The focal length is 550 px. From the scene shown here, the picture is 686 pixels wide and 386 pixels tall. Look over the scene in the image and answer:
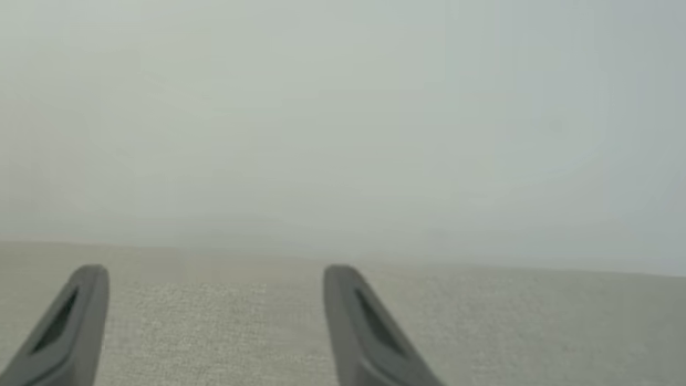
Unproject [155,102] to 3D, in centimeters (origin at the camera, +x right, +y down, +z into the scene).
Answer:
(-20.0, -10.0, 56.5)

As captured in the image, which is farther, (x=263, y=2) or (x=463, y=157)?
(x=463, y=157)

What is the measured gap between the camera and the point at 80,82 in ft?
1.826

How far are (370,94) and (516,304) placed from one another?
256mm

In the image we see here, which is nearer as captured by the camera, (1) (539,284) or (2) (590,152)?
(1) (539,284)

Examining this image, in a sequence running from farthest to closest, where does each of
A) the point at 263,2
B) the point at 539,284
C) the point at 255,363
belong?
1. the point at 263,2
2. the point at 539,284
3. the point at 255,363

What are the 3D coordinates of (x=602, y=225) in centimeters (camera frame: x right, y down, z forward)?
(25.6, 3.5, 62.1)

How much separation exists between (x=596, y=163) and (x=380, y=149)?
204mm

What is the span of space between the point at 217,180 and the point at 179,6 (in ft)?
0.607

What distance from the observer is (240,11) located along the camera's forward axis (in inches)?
21.05

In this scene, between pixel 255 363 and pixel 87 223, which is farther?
pixel 87 223

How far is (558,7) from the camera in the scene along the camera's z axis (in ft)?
1.778

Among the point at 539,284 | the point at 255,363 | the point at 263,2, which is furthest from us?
the point at 263,2

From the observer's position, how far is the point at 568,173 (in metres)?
0.599

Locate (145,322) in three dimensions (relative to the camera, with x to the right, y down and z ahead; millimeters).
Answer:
(-132, 87, 343)

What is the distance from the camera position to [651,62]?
560mm

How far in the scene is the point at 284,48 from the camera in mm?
548

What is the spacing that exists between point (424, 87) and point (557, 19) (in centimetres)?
12.1

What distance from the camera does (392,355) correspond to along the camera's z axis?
3.37 inches

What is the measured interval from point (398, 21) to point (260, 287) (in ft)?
0.951

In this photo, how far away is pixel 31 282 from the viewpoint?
14.98 inches

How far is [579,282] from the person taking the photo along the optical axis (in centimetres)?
44.9

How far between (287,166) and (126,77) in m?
0.197
